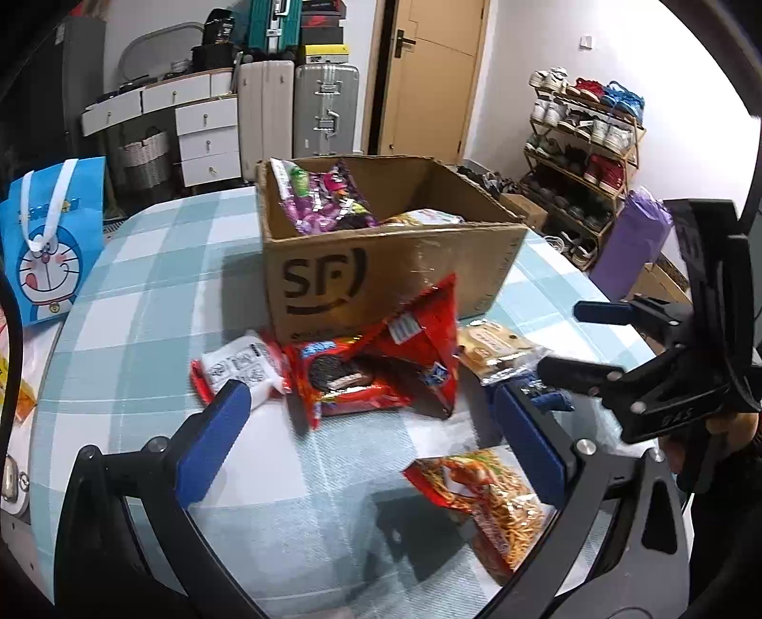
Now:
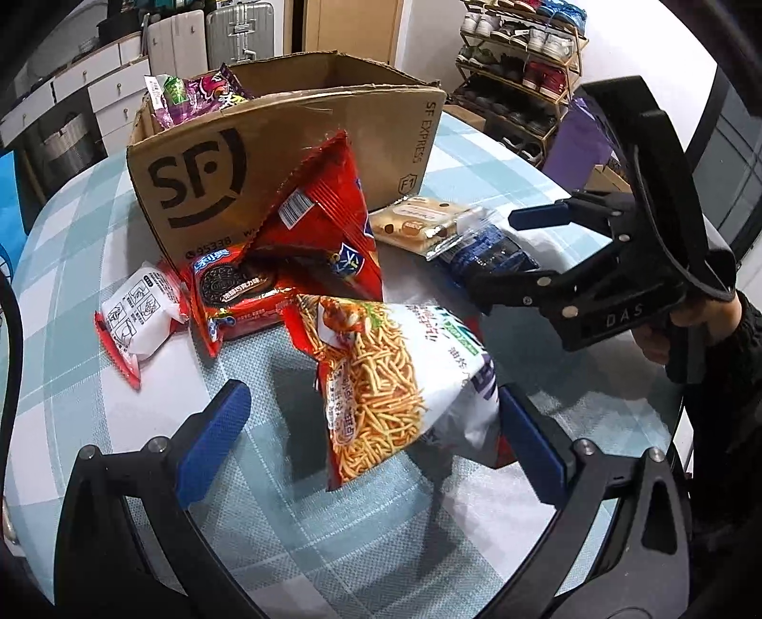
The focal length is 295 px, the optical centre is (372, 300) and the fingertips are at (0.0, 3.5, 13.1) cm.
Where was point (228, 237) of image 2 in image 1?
[331, 328]
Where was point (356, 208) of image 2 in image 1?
[452, 337]
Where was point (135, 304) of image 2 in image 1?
[241, 368]
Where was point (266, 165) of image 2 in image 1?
[380, 281]
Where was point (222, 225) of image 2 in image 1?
[328, 319]
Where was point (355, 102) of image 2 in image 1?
[458, 237]
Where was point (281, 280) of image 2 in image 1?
[378, 379]
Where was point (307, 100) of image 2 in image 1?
[424, 233]
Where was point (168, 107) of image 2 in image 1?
[294, 198]
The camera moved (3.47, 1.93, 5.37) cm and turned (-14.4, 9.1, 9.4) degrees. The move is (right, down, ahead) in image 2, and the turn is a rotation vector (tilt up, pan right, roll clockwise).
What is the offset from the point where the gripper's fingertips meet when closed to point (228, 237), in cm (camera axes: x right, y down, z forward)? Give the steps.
Same point in image 1: (331, 328)
Lens distortion: too large to triangulate
Estimated depth ≈ 21.2 cm
Right of the camera ≈ -11.5 cm
Down from the camera ≈ -5.0 cm
From the fingertips = (right, down, depth) − fingertips = (-11.5, -5.0, 21.2) − (0.0, 3.5, 13.1) = (-11.5, -8.5, 8.1) cm
Between the fingers? no
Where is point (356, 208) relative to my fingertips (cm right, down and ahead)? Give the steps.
Same point in image 1: (452, 337)
Lens distortion: too large to triangulate
Estimated depth ≈ 16.6 cm
Right of the camera = (x − centre x) × depth ÷ focal length = (356 − 372) × 16.6 ÷ 295 = -0.9 cm
Down from the camera = (y − centre y) × depth ÷ focal length = (208 − 300) × 16.6 ÷ 295 = -5.2 cm
From the fingertips = (right, down, depth) − fingertips = (-0.9, -5.2, 16.6) − (0.0, 3.5, 13.1) = (-0.9, -8.7, 3.5) cm
Between the fingers? no
